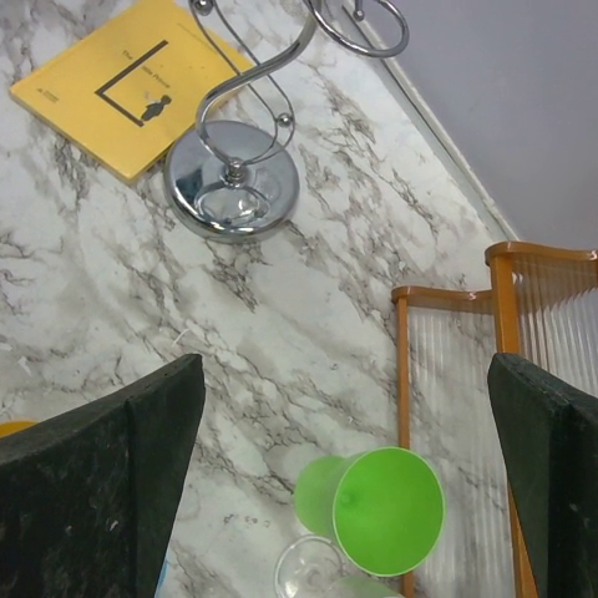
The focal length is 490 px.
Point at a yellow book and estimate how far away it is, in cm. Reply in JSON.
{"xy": [122, 92], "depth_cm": 52.8}
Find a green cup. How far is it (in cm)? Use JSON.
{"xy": [374, 501], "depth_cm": 42.3}
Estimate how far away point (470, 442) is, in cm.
55.3
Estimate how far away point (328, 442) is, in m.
0.502
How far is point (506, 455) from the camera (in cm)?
13.2
